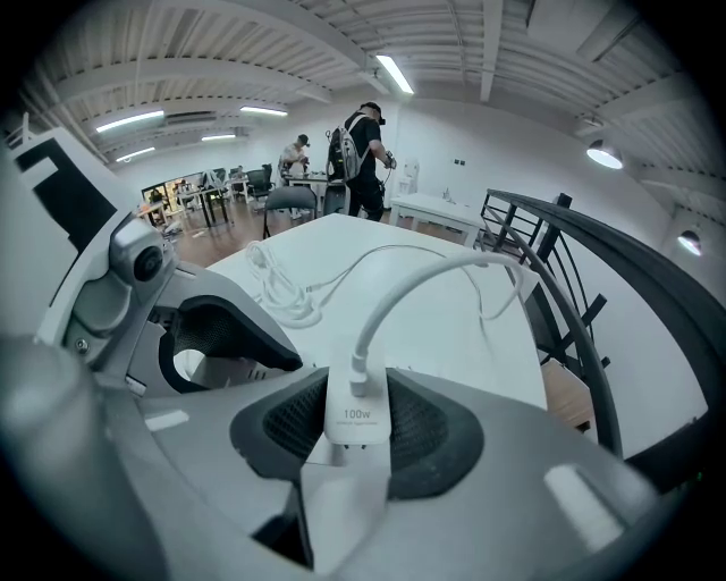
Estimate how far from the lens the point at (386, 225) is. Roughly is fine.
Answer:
I'd estimate 0.6 m.
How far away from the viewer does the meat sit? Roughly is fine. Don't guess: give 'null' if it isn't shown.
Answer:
null
